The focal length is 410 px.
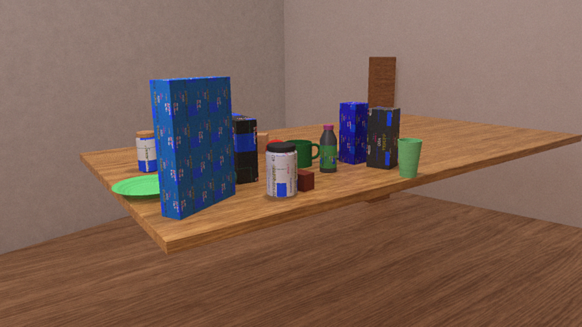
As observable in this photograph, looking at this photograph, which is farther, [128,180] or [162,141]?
[128,180]

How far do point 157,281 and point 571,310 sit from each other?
2.280m

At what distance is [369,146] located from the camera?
1297 millimetres

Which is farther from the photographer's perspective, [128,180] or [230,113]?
[128,180]

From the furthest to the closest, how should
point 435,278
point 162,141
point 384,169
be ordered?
point 435,278 > point 384,169 > point 162,141

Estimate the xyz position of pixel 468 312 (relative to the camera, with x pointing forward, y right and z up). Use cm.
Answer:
(212.4, 91.7, -77.0)

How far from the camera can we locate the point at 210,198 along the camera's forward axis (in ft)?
3.173

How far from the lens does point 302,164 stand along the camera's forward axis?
1305mm

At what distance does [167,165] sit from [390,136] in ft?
2.245

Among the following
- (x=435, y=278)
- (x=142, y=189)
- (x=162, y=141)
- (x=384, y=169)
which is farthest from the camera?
(x=435, y=278)

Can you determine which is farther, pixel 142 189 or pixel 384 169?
pixel 384 169

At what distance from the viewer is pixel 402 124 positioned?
7.187 ft

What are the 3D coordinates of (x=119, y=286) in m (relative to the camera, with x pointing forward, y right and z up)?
(2.414, -1.008, -0.722)

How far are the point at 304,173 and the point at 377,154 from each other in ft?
1.053

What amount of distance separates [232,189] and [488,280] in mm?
2006

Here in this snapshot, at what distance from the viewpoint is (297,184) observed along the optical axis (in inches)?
40.93

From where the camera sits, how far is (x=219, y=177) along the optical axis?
991 mm

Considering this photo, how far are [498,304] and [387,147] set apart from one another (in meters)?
1.468

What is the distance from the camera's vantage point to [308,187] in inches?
42.36

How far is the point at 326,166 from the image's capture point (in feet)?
4.074

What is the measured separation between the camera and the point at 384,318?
6.840 feet

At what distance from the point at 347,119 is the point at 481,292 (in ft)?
5.156

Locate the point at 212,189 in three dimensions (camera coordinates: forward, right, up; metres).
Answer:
(0.972, -0.185, -0.061)
